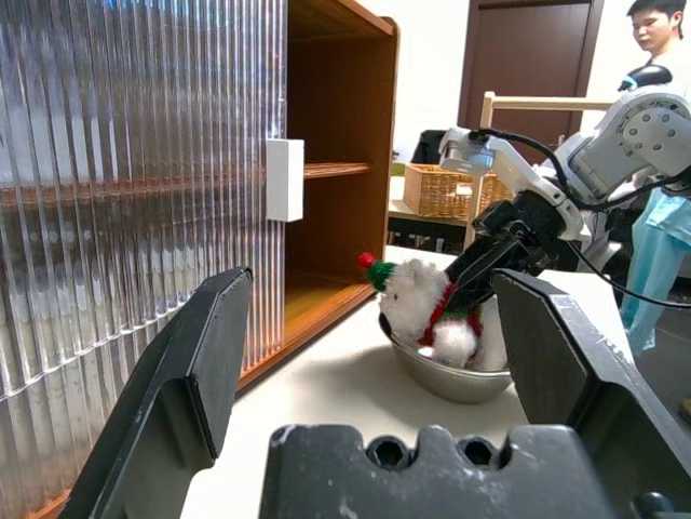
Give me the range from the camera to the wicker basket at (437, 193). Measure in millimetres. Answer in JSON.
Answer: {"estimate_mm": 1128}
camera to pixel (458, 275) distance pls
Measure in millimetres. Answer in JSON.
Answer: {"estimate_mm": 351}
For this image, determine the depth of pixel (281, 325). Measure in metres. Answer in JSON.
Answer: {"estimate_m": 0.369}
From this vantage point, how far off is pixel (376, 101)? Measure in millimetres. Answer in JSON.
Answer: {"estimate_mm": 505}
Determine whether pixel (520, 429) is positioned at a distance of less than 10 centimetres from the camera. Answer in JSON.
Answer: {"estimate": true}
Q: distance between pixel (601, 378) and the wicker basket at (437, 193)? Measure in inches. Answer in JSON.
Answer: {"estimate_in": 43.2}
